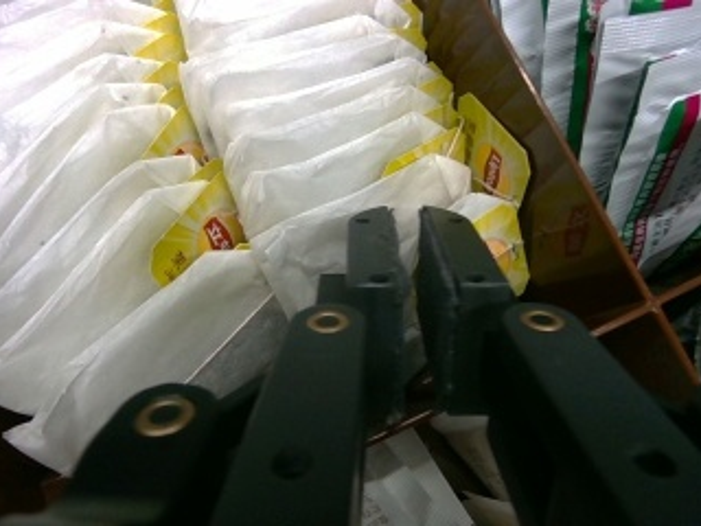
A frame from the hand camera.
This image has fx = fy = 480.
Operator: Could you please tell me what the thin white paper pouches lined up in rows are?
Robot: They are tea bags in white paper envelopes.
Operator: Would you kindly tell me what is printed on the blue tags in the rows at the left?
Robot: The tags are yellow, not blue, with a red logo.
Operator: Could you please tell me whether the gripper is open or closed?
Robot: The gripper is nearly closed, with only a narrow gap between its fingers.
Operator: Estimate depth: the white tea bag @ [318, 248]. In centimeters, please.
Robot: 10.6
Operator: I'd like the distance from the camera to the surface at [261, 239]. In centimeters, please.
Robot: 10.4
